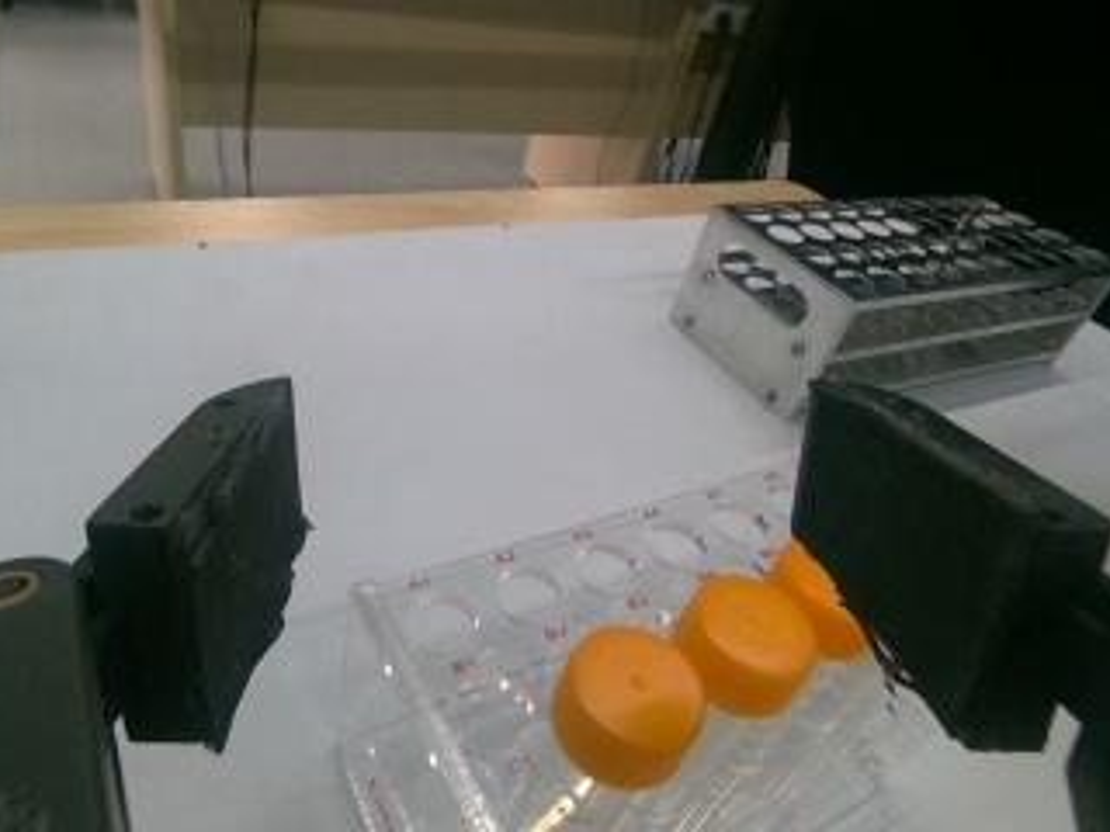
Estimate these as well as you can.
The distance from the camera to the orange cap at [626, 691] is 107 millimeters.
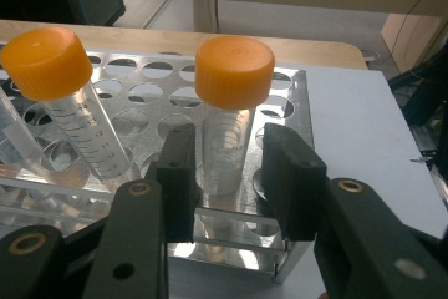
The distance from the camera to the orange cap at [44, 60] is 67 millimeters.
